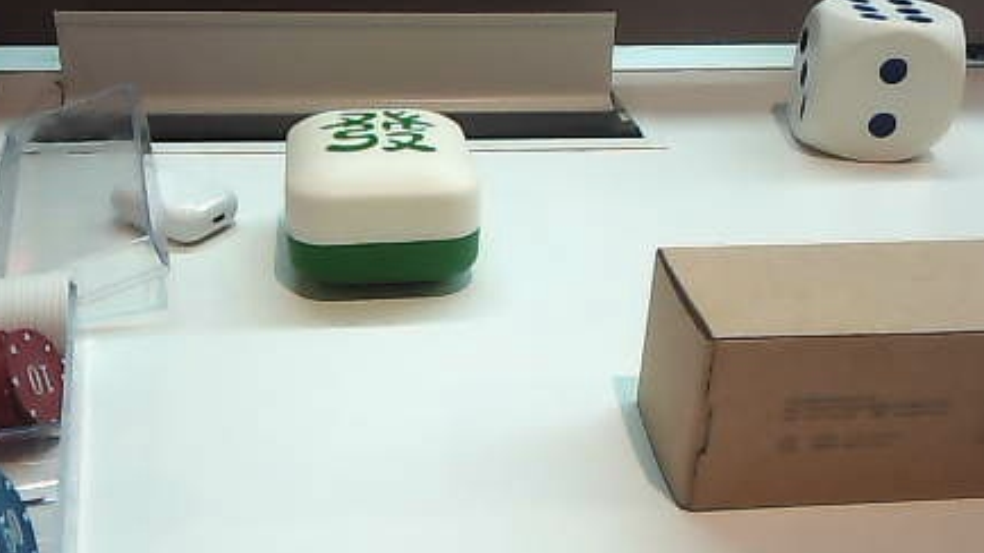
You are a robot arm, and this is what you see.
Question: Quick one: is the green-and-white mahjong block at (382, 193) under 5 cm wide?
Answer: Nope

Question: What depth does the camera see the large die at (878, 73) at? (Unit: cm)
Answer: 59.0

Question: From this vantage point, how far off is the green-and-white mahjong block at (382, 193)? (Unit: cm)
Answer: 43.4

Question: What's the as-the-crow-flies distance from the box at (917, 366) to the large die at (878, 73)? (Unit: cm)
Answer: 31.9

